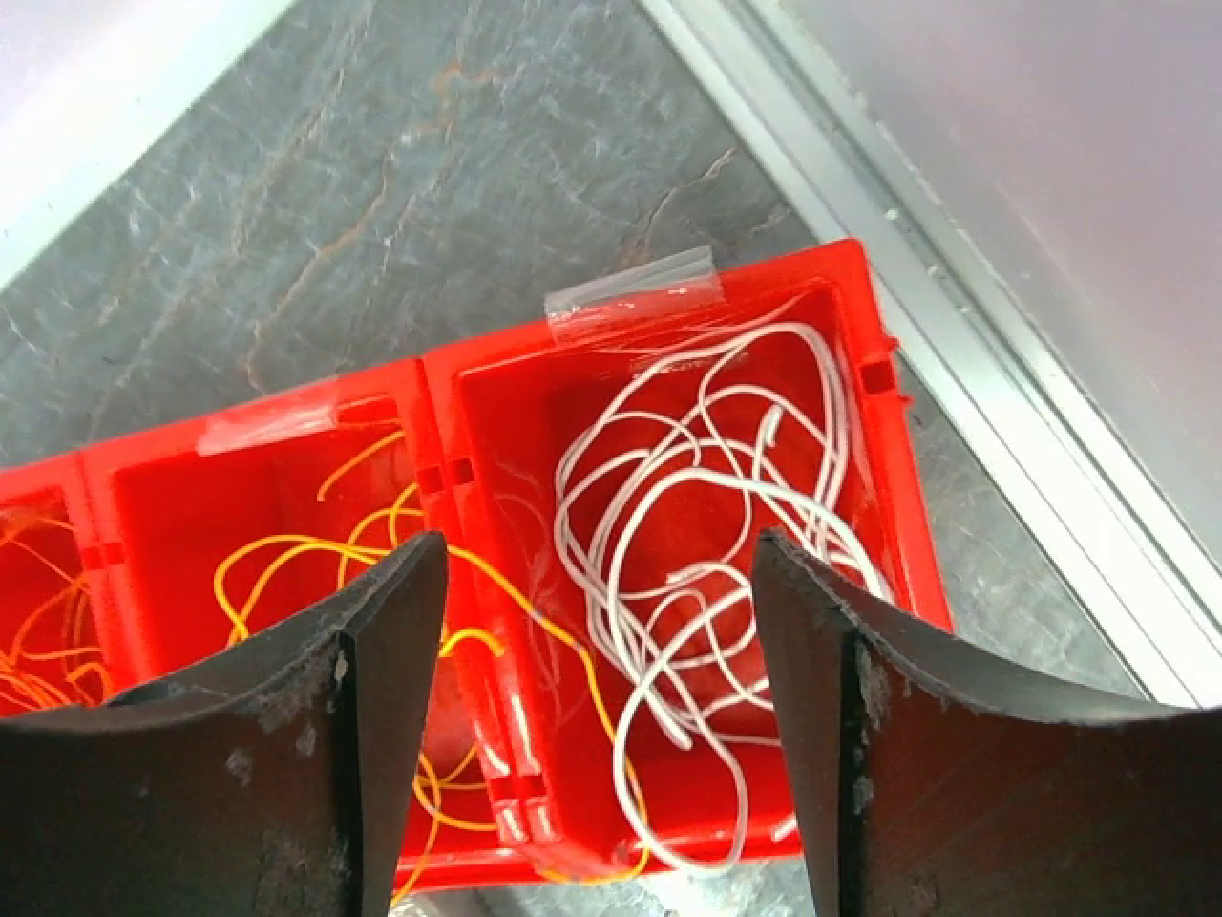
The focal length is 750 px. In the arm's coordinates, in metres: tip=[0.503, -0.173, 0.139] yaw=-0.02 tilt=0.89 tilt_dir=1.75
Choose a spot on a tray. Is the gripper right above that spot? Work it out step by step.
Tray: pixel (898, 459)
Spot straight below the gripper: (677, 505)
Error right in the image ≈ 0.064 m
Error up in the image ≈ 0.017 m
Image right, in the arm's axes = (cos(yaw), sin(yaw)) = (cos(-0.02), sin(-0.02)) = (1.000, -0.020)
Image up, in the arm's axes = (-sin(yaw), cos(yaw)) = (0.020, 1.000)
Move = error right × image right + error up × image up = 0.064 × (1.000, -0.020) + 0.017 × (0.020, 1.000) = (0.064, 0.016) m
Goal = tip + move = (0.503, -0.173) + (0.064, 0.016) = (0.567, -0.157) m
Distance to move = √(0.064² + 0.016²) = 0.066 m
Lined up (within 0.02 m)? 0.066 ≥ 0.02, so no
